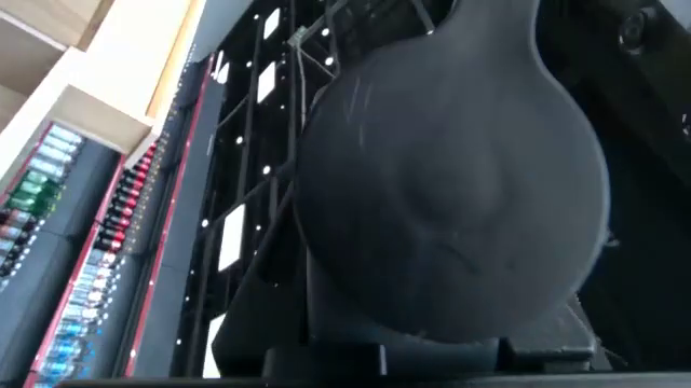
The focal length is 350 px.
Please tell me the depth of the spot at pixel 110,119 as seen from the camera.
71.0 cm

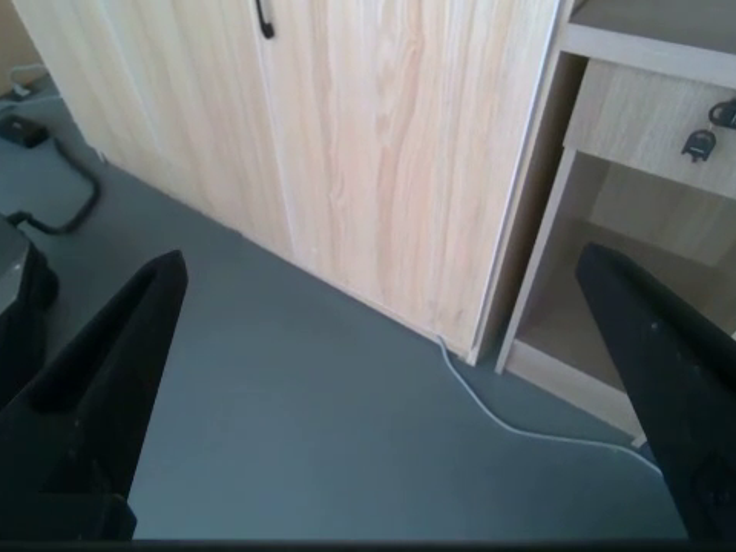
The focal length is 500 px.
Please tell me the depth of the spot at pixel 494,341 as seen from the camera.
98.6 cm

